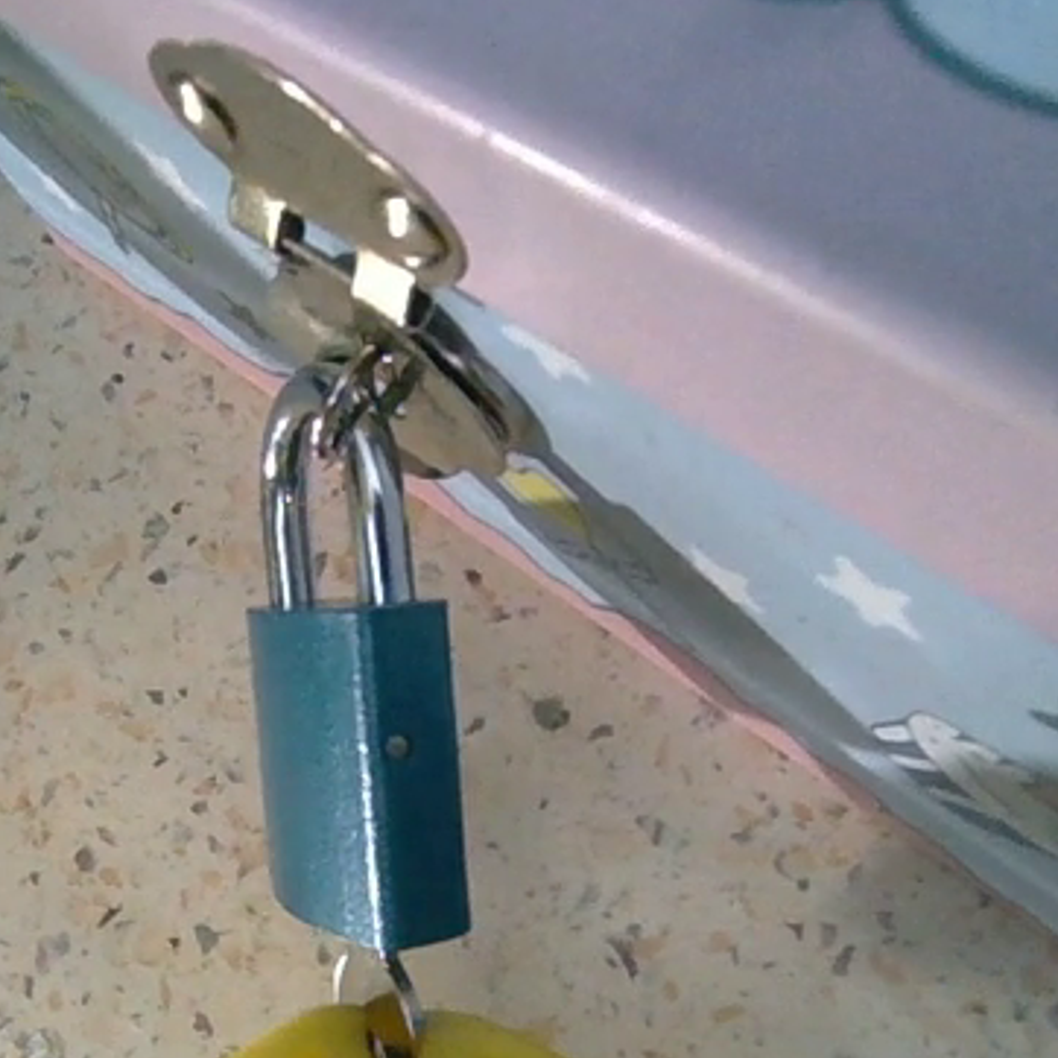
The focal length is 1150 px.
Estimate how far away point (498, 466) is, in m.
0.086
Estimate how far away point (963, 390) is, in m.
0.041
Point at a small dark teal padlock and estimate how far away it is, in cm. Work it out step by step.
Pixel: (358, 714)
Edges: (327, 368), (375, 948)
Span in pixels = √((375 − 327)² + (948 − 368)²) = 582 px
Physical span ≈ 4.2 cm
Depth = focal length × physical span ÷ span in pixels = 1150 × 4.2 ÷ 582 = 8.3 cm
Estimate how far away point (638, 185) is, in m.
0.045
